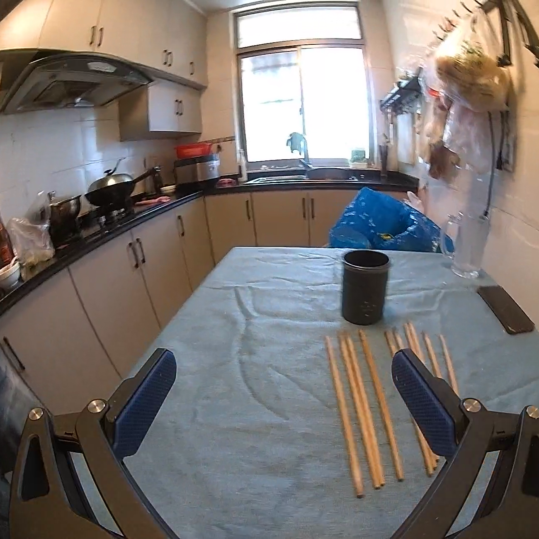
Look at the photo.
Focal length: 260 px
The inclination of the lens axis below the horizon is 26°.
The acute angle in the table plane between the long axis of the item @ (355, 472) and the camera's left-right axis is 88°.
